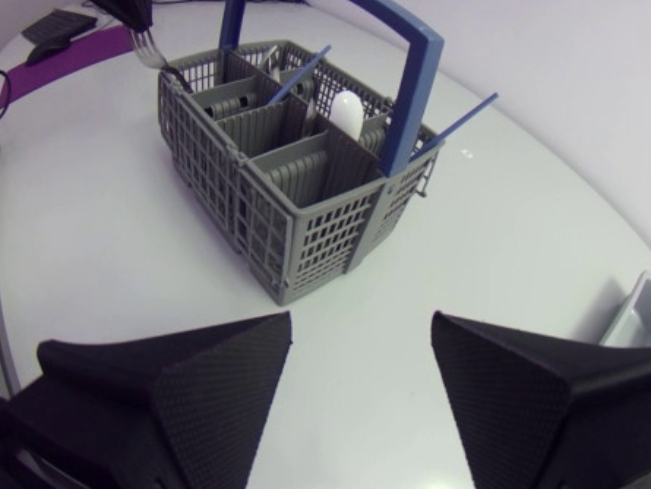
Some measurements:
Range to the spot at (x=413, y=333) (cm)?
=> Approximately 27.0 centimeters.
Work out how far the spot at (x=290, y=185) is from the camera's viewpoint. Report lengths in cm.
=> Approximately 23.1 centimeters.
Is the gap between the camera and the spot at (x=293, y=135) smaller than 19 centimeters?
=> No.
